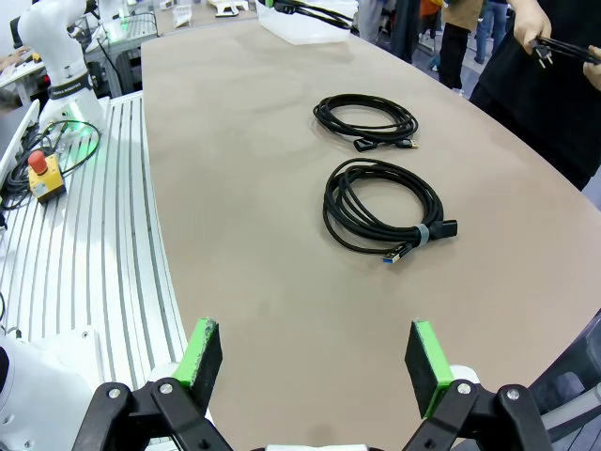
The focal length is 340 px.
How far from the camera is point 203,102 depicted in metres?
0.550

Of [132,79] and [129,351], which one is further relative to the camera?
[132,79]

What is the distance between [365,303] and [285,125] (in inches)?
12.22

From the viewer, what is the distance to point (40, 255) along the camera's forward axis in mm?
499

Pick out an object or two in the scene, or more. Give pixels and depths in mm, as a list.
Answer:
- red stop button [38, 163]: 538 mm

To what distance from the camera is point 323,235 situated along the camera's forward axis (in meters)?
0.349

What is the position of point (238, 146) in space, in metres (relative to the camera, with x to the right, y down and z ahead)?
(-0.088, -0.120, 0.456)

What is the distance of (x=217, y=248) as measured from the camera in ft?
1.095

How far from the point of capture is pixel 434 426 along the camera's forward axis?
76 mm

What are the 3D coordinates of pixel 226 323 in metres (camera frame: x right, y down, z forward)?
(-0.064, 0.077, 0.279)

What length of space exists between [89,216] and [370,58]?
0.704 metres

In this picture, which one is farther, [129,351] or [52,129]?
[52,129]

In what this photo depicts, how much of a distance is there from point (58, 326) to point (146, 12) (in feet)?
8.720

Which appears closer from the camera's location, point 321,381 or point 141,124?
point 321,381

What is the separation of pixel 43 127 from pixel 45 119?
23mm

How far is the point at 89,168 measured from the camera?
66.8 cm

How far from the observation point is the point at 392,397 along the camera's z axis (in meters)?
0.237

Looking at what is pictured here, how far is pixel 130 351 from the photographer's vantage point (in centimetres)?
39.8
